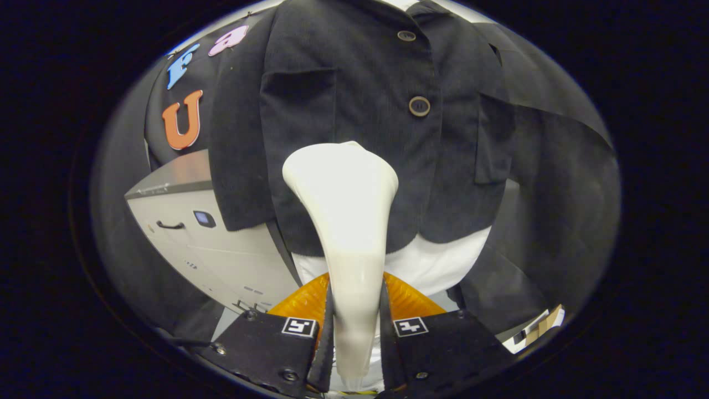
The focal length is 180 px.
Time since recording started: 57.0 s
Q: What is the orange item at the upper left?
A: A letter U
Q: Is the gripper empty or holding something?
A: The gripper is holding something.
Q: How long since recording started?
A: 57.0 s
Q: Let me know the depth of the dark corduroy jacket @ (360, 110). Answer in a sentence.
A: I'd say 160 millimeters.
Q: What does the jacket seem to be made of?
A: It seems to be made of woven fabric.
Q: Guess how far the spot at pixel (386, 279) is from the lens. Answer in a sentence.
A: Its depth is about 126 millimeters.
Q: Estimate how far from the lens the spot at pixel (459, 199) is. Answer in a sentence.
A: The depth is 224 millimeters.
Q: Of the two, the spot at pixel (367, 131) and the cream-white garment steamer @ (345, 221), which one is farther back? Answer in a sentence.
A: I think the spot at pixel (367, 131).
